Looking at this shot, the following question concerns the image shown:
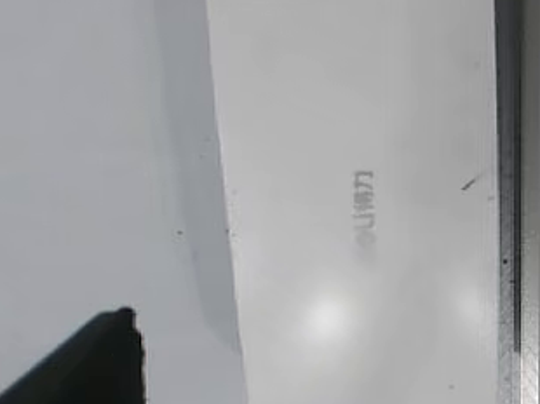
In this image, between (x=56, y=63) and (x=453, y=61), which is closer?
(x=453, y=61)

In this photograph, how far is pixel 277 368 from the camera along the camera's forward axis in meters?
0.206

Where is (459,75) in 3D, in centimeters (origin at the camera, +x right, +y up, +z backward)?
(3.9, 2.6, -17.2)

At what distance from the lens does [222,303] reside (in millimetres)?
244

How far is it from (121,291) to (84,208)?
0.026 meters

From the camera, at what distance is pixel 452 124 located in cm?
17.6

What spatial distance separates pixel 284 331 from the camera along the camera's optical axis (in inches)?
7.97

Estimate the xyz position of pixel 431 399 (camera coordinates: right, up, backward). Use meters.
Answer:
(0.038, -0.047, -0.199)

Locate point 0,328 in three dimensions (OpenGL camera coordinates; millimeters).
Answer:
(-74, -35, -251)

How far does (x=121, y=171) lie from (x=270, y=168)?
0.060m

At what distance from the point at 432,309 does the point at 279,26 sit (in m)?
0.072

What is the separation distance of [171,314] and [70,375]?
14.9 cm

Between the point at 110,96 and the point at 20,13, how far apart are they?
2.9 cm

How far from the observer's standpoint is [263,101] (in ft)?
0.595

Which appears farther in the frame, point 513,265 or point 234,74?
point 513,265

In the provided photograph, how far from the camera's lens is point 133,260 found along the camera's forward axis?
24.2 centimetres

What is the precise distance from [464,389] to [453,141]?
0.061 meters

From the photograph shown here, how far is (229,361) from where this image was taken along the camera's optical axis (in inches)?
9.85

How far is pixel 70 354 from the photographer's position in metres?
0.103

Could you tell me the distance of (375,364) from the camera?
19.9cm
